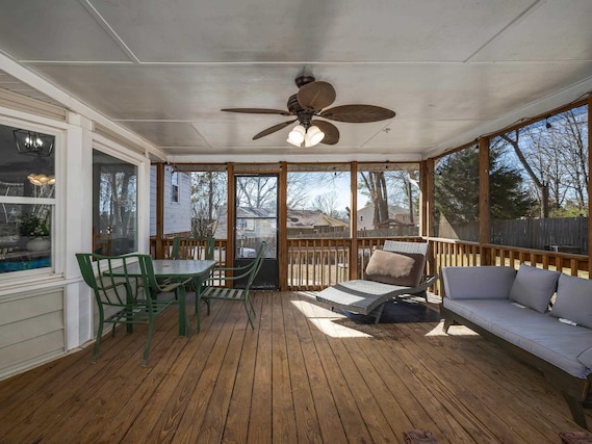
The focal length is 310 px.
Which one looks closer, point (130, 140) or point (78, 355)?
point (78, 355)

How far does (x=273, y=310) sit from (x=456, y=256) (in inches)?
112

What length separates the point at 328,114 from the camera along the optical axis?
258 cm

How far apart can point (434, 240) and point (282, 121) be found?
3.33 metres

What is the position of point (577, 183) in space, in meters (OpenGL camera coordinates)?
(2.67, 0.36, -2.95)

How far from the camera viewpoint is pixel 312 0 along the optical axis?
168 centimetres

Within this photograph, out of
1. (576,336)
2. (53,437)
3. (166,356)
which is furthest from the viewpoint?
(166,356)

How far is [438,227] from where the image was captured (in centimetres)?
530

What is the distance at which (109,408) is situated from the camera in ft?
6.73

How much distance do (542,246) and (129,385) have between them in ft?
13.5

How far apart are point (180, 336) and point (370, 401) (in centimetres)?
210

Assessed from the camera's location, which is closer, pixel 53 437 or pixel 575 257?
pixel 53 437

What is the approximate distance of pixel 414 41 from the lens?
2091 millimetres

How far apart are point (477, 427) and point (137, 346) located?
9.46ft

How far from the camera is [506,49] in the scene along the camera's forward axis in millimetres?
2222

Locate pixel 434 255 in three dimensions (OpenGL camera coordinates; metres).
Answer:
(2.38, -0.57, -5.35)

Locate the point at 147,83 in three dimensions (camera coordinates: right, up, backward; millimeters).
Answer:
(-1302, 1210, -2719)

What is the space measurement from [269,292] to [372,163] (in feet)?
9.51

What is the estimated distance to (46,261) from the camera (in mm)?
2846

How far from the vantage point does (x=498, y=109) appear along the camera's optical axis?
3473mm

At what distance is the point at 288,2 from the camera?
170 centimetres

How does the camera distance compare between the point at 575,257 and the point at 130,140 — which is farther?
the point at 130,140

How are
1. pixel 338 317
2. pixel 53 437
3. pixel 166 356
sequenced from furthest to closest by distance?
1. pixel 338 317
2. pixel 166 356
3. pixel 53 437
